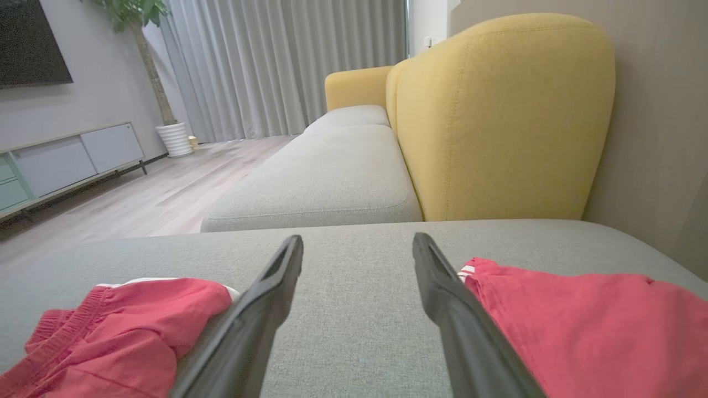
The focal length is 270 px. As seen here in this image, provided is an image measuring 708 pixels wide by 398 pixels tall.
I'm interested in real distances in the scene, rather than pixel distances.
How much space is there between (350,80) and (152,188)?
1.989 m

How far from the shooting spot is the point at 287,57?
11.018 feet

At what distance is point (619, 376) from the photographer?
173 mm

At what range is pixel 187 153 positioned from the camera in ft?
10.580

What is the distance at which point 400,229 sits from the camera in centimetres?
44.9

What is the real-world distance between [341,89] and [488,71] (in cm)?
252.1

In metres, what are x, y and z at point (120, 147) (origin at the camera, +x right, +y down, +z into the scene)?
(-2.035, -0.636, 2.310)

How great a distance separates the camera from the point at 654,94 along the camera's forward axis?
395mm

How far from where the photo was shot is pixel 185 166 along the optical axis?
2.716 meters

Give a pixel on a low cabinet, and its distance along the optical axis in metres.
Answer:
(61, 160), 1.846 metres

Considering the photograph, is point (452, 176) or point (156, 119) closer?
point (452, 176)

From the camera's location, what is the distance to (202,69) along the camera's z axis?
11.390ft

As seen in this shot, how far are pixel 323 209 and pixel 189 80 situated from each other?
13.193ft

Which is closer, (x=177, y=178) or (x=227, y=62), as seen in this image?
(x=177, y=178)

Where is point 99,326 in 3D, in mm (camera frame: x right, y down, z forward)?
(-238, 99, 243)

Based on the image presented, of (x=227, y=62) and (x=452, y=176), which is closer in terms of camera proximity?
(x=452, y=176)

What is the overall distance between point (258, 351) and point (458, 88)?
1.718 feet

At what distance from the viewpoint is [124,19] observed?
257.3 cm
